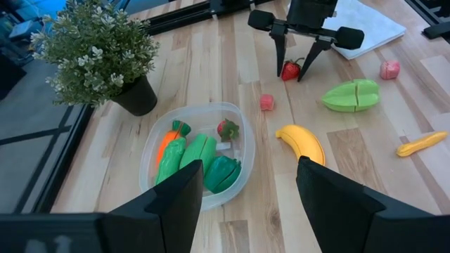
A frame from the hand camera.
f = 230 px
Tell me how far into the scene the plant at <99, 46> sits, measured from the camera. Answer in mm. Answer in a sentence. The distance from the camera to the plant at <99, 46> is 344 mm.
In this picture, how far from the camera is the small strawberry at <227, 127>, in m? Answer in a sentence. Relative to the camera, the small strawberry at <227, 127> sits at a depth of 0.359 m.
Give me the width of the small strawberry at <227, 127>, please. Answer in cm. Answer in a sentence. Edge to edge, the small strawberry at <227, 127> spans 3.4 cm.
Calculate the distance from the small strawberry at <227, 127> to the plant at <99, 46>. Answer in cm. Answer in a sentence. A straight line from the small strawberry at <227, 127> to the plant at <99, 46> would be 23.2 cm long.
